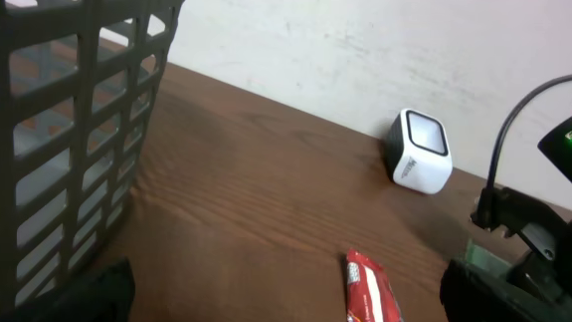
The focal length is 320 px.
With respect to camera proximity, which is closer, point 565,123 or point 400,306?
point 565,123

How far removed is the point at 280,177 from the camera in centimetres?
41.6

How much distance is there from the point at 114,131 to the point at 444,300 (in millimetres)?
166

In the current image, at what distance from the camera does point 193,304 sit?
24.6 cm

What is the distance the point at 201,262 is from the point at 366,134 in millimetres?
439

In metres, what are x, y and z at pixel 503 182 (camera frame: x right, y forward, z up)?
(0.449, 0.659, -0.045)

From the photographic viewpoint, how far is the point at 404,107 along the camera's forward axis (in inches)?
23.28

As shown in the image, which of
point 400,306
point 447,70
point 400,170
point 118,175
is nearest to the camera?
point 118,175

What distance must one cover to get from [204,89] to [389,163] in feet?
1.09

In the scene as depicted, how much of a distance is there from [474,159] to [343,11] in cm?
38.5

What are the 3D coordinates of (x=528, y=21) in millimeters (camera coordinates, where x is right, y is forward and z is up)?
(382, 504, 219)

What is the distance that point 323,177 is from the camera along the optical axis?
452mm

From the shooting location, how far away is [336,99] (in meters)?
0.59

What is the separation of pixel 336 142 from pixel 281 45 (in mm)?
190

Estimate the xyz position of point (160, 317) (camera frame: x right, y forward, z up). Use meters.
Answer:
(-0.090, 0.230, -0.112)

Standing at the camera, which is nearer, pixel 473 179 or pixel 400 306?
pixel 400 306

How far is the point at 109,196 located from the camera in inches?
7.97

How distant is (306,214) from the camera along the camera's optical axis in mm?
377

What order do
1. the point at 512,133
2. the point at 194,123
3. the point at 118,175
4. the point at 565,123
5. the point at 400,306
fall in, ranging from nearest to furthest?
the point at 118,175, the point at 565,123, the point at 400,306, the point at 194,123, the point at 512,133

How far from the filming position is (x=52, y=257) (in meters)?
0.16

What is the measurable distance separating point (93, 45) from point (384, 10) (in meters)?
0.50

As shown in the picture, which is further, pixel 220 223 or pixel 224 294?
pixel 220 223

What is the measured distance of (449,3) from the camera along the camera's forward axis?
49.9cm
